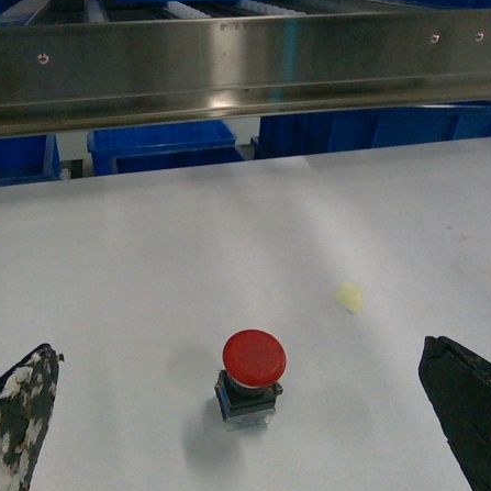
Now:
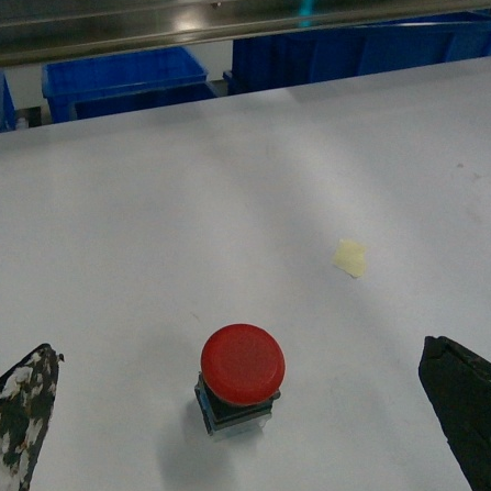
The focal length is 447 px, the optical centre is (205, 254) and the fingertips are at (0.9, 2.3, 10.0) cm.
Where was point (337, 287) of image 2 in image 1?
[337, 319]
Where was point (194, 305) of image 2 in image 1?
[216, 325]
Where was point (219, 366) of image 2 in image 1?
[236, 357]
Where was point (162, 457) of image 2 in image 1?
[185, 439]
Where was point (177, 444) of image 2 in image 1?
[198, 431]
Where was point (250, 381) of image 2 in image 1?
[259, 368]
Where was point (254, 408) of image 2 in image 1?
[261, 399]
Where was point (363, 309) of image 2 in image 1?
[358, 337]
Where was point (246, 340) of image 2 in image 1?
[257, 340]
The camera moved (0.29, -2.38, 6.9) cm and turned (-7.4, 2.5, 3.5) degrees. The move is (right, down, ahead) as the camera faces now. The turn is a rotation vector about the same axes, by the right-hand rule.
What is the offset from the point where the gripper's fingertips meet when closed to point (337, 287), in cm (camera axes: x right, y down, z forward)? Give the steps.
In image 1: (337, 319)
Lens distortion: small
With the camera's turn undone = (337, 319) rotated by (7.4, -2.5, -3.5) degrees = (317, 253)
Disparity in y = 253 - 287 = -34 px
Pixels from centre = 253 - 254 = -1 px
Depth = (focal length * move down - pixels from centre * move ahead) / disparity = (447 * (-2.38) - (-1) * 6.9) / (-34) = (-1063.86 - (-6.9)) / (-34) = -1056.96 / (-34) = 31.1 cm
Right of the camera = (x - centre x) * depth / focal length = (337 - 205) * 31.1 / 447 = 9.2 cm
Down from the camera = (y - centre y) * depth / focal length = (287 - 254) * 31.1 / 447 = 2.3 cm
Offset = (right, down, depth) - fingertips = (9.2, 2.3, 31.1) - (0.9, 2.3, 10.0) = (8.3, 0.0, 21.1) cm
Would the fingertips close on that exact spot? no
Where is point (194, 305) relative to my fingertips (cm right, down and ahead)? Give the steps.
In image 1: (216, 325)
Lens distortion: small
With the camera's turn undone = (216, 325) rotated by (7.4, -2.5, -3.5) degrees = (199, 266)
Disparity in y = 266 - 305 = -39 px
Pixels from centre = 266 - 254 = 12 px
Depth = (focal length * move down - pixels from centre * move ahead) / disparity = (447 * (-2.38) - 12 * 6.9) / (-39) = (-1063.86 - 82.8) / (-39) = -1146.66 / (-39) = 29.4 cm
Right of the camera = (x - centre x) * depth / focal length = (194 - 205) * 29.4 / 447 = -0.7 cm
Down from the camera = (y - centre y) * depth / focal length = (305 - 254) * 29.4 / 447 = 3.4 cm
Offset = (right, down, depth) - fingertips = (-0.7, 3.4, 29.4) - (0.9, 2.3, 10.0) = (-1.6, 1.1, 19.4) cm
Would the fingertips close on that exact spot? no
